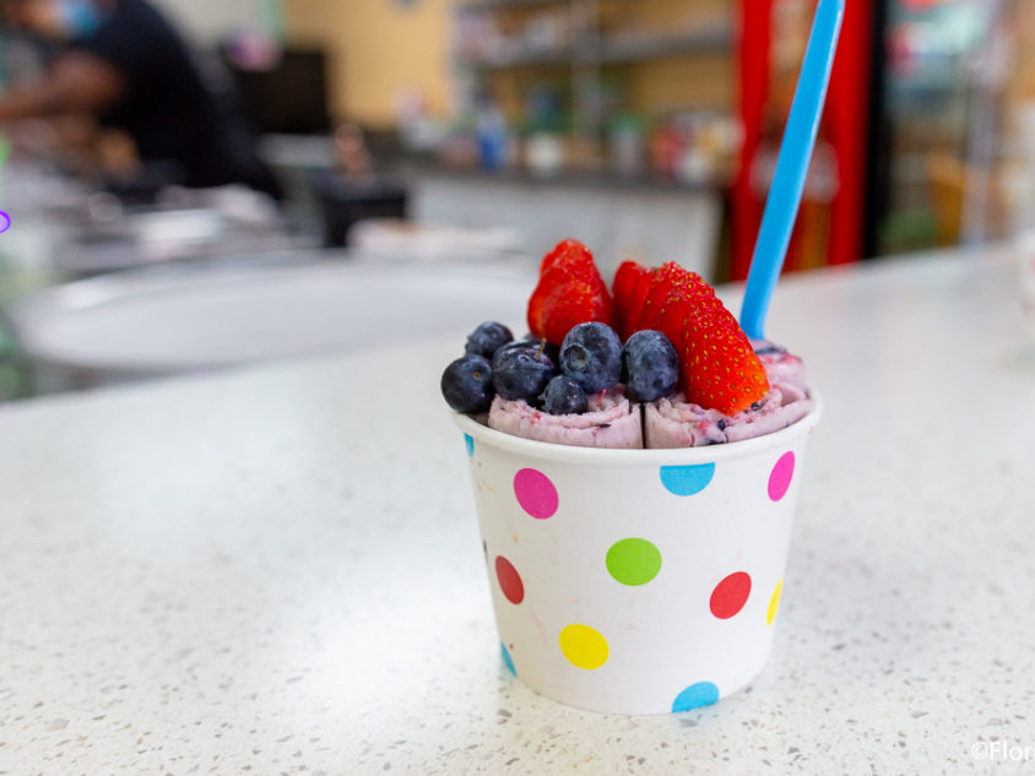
From this vantage point, how far off is the pink ice cream roll seen at <720, 424>? (Unit: cm)
30.0
For this photo, is the polka dot paper cup seen at <637, 564> or the spot at <366, 584> closer to the camera?
polka dot paper cup seen at <637, 564>
Checking: how far is the spot at <748, 527> from my camera right now? (Unit: cm)
31.2
Tell me the distance between the camera and the blue plastic spoon seen at <791, 161>. (Unit: cm)
30.1
I'd like the distance from the camera to the spot at <691, 294>. (Unit: cm)
31.6
Depth of the spot at <702, 587> from the viewer? (Unit: cm)
31.3
Quick check: how far is the pink ice cream roll seen at <720, 424> from the blue plastic spoon seen at <791, 161>? (Unit: cm)
7.3
